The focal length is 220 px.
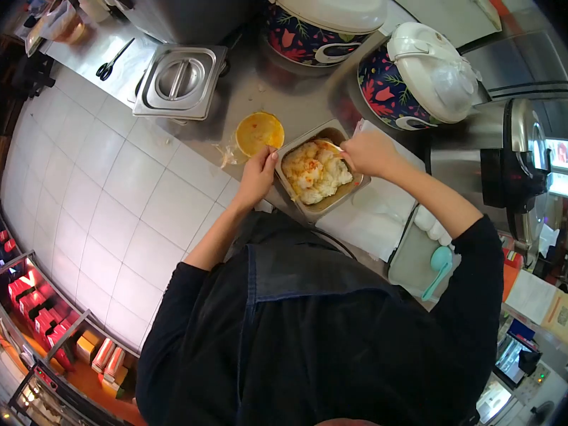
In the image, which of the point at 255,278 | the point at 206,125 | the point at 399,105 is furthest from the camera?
the point at 206,125

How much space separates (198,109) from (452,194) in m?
0.455

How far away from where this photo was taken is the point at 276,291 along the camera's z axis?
0.211m

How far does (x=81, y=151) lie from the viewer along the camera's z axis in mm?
1336

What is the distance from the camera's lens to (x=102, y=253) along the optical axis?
1261mm

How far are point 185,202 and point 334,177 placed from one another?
109.5 cm

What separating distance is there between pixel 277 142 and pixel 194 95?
206 mm

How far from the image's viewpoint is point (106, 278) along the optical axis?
1291 millimetres

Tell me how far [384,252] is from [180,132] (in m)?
0.617

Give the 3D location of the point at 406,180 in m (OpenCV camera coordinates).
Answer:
(0.193, -0.052, 0.305)

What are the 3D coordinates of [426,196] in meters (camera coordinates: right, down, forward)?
(0.224, -0.027, 0.290)

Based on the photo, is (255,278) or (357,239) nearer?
(255,278)

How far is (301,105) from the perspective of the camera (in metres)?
0.648

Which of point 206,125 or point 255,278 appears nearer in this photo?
point 255,278

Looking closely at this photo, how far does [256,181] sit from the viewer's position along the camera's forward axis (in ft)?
1.222

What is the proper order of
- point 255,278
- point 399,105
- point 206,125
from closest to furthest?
point 255,278
point 399,105
point 206,125

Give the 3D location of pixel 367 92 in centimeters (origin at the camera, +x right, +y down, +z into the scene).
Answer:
(20.7, -29.9, 45.4)

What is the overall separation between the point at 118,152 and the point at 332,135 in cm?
146.8

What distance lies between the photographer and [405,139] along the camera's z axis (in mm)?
519

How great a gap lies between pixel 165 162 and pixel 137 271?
0.827 meters

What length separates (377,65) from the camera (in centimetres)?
37.3

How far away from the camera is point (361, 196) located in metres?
0.533
